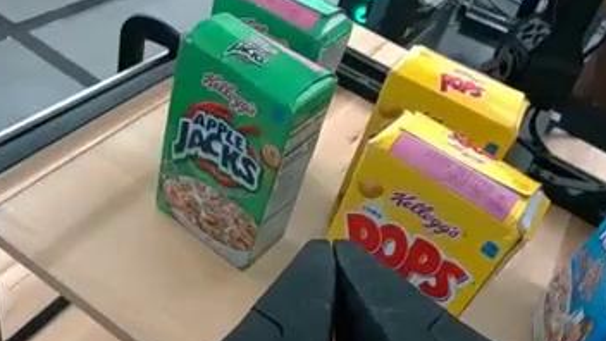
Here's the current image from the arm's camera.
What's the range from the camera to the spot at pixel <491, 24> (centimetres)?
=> 278.5 cm.
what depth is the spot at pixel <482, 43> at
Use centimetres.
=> 283.8 cm.
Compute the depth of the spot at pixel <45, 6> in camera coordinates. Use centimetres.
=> 244.6 cm.
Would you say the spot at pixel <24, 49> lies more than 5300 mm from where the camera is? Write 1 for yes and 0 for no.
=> 0
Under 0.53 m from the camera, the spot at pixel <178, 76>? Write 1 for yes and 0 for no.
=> 1
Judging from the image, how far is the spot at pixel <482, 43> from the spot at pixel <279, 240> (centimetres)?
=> 273.6 cm.
